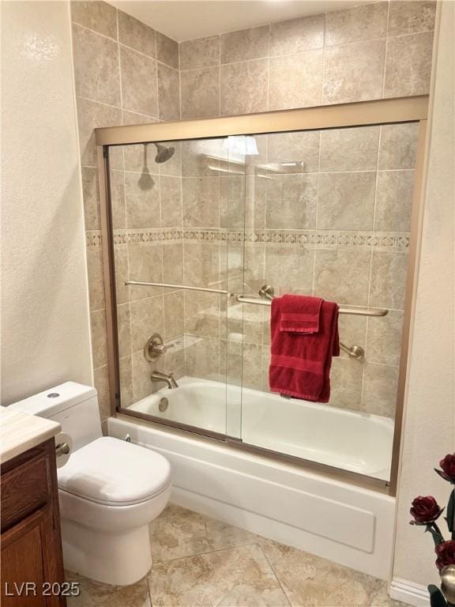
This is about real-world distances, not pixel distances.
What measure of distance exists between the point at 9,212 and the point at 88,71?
0.81m

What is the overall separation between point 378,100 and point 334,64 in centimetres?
89

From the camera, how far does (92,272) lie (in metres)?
2.21

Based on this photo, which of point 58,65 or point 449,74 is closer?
point 449,74

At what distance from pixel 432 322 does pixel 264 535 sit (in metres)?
1.24

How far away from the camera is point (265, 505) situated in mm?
1959

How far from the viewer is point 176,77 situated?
8.75 feet

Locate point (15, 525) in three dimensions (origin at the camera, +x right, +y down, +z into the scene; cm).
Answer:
(-59, 62, 121)

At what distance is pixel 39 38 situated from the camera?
5.96 feet

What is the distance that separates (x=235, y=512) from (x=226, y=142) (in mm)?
1734

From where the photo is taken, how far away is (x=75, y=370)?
219 centimetres

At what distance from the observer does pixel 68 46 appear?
76.7 inches

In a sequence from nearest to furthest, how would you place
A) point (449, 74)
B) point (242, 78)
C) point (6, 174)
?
point (449, 74), point (6, 174), point (242, 78)

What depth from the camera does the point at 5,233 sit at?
175cm

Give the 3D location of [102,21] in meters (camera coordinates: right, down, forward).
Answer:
(-0.60, -1.35, 2.10)

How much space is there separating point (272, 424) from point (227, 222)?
115cm

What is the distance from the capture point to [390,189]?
2.17 meters

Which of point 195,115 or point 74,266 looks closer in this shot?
point 74,266

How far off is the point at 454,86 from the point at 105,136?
4.99 ft

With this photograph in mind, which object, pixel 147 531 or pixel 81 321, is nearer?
pixel 147 531

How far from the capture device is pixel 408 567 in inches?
64.6

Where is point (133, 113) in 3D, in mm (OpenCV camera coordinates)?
(-510, -1035, 2379)

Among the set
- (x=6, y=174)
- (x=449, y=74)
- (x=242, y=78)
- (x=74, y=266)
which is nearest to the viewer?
(x=449, y=74)
